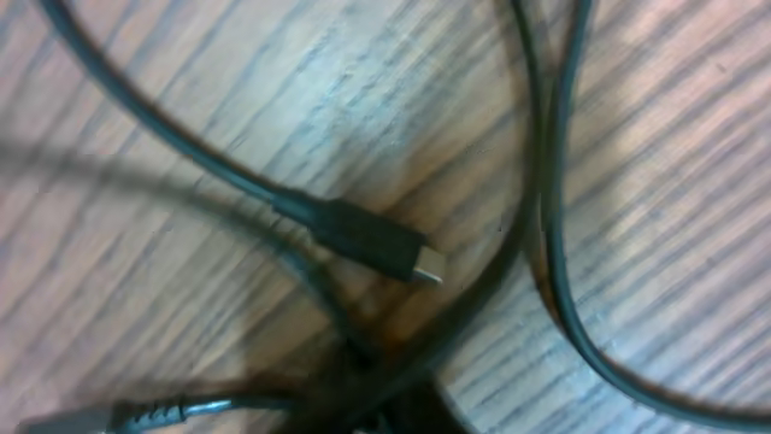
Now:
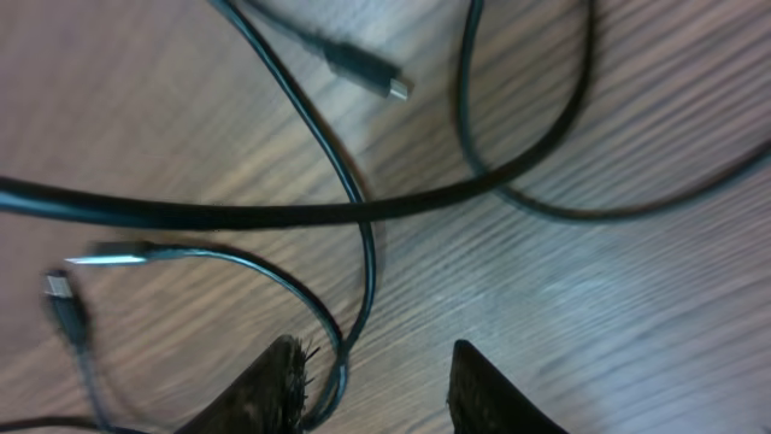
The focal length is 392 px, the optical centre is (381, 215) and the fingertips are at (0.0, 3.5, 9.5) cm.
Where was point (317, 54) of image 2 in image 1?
[299, 219]
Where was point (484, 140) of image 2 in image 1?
[588, 322]
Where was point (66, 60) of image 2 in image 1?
out of view
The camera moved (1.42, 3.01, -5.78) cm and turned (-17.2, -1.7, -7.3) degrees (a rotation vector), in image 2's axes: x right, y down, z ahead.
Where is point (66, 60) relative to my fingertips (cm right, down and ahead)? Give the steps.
Match in image 1: out of view, so can't triangulate
Depth by eye ≈ 15.9 cm
Right of the camera = (x − centre x) × depth ÷ focal length = (66 − 381) × 15.9 ÷ 392 = -12.8 cm
Down from the camera = (y − centre y) × depth ÷ focal length = (60 − 215) × 15.9 ÷ 392 = -6.3 cm
Offset = (right, down, depth) − fingertips = (-12.8, -6.3, 15.9) − (0.0, 3.5, 9.5) = (-12.8, -9.8, 6.4) cm
Is that point where the fingertips would close? no
